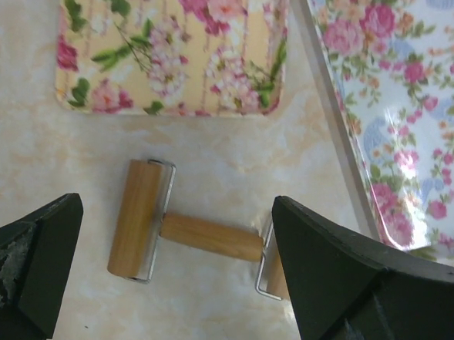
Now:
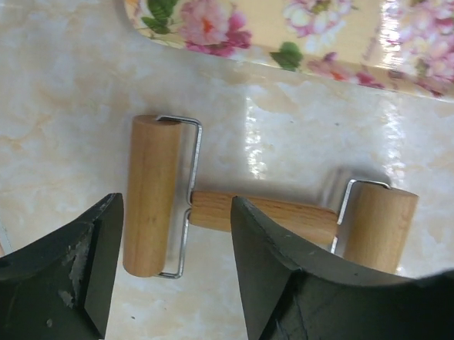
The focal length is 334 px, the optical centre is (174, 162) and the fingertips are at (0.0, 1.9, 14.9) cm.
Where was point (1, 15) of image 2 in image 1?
out of view
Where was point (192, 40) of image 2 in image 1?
[96, 107]
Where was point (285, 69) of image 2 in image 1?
[151, 114]
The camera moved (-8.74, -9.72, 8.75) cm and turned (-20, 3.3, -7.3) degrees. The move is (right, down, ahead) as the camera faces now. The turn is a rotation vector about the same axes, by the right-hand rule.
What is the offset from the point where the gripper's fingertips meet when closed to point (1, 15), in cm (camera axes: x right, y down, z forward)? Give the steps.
Same point in image 1: out of view, so can't triangulate
Depth by eye ≈ 20.6 cm
Right of the camera ≈ -10.8 cm
Down from the camera ≈ -9.2 cm
Offset = (right, down, depth) - fingertips = (-10.8, -9.2, 20.6) - (0.0, 1.9, 14.9) = (-10.8, -11.1, 5.7) cm
Between the fingers? no
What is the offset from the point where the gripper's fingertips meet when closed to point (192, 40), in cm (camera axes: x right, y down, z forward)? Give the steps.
Same point in image 1: (96, 107)
Lens distortion: small
Without the rotation = (96, 107) rotated by (20, -3.3, 7.3) degrees = (80, -41)
Disparity in x = 80 - 192 = -112 px
Pixels from centre = 80 - 174 = -94 px
Depth = (focal length * move right - pixels from centre * move ahead) / disparity = (334 * (-8.74) - (-94) * 8.75) / (-112) = (-2919.16 - (-822.5)) / (-112) = -2096.66 / (-112) = 18.7 cm
Right of the camera = (x - centre x) * depth / focal length = (192 - 174) * 18.7 / 334 = 1.0 cm
Down from the camera = (y - centre y) * depth / focal length = (40 - 162) * 18.7 / 334 = -6.8 cm
Offset = (right, down, depth) - fingertips = (1.0, -6.8, 18.7) - (0.0, 1.9, 14.9) = (1.0, -8.7, 3.8) cm
Between the fingers? no
